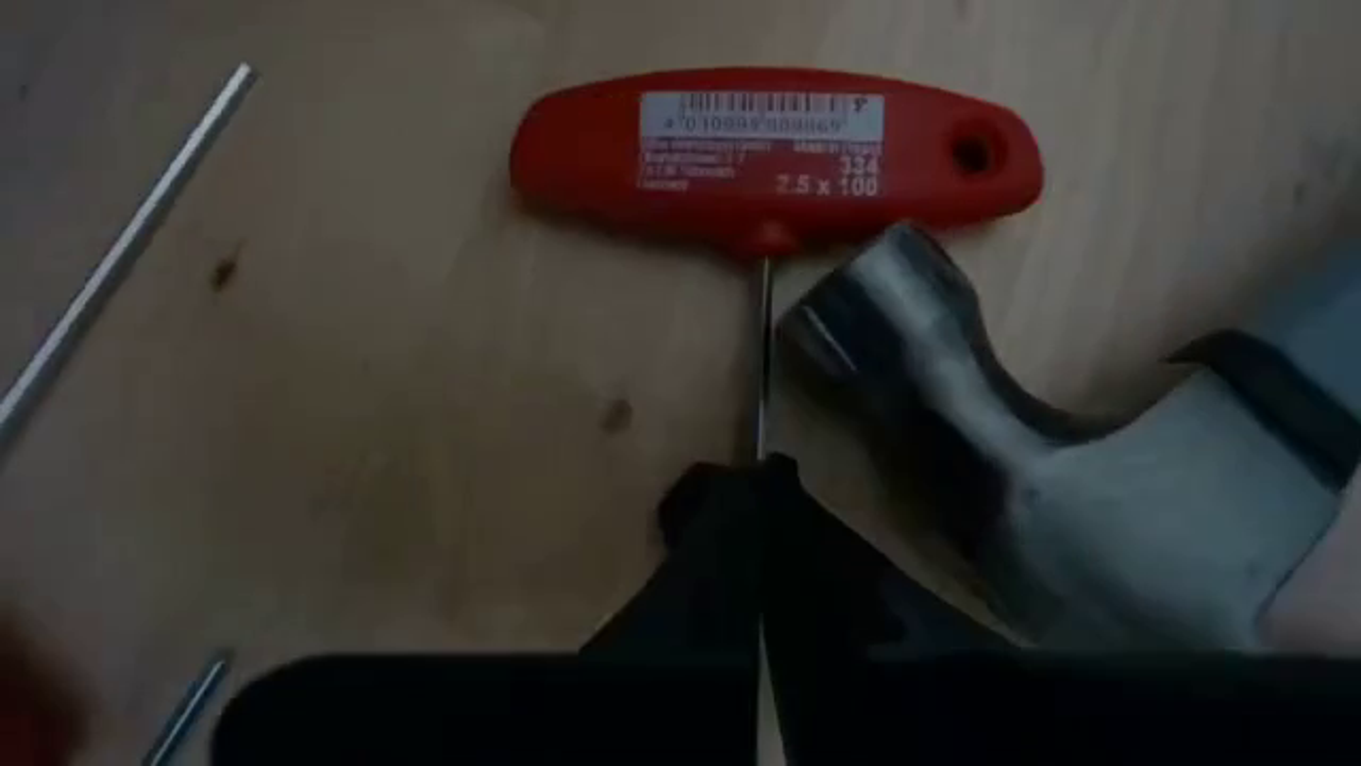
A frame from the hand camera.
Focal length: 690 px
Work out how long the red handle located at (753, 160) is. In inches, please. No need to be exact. 3 inches
